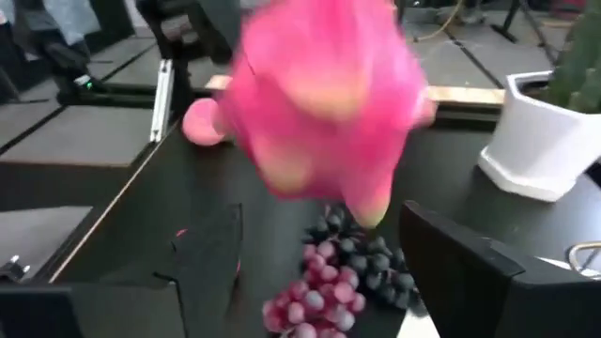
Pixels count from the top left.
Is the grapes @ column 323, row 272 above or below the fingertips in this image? below
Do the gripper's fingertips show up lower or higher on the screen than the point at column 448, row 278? higher
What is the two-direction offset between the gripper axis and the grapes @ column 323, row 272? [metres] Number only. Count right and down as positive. [0.013, 0.145]
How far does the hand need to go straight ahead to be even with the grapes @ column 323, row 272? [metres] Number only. 0.145
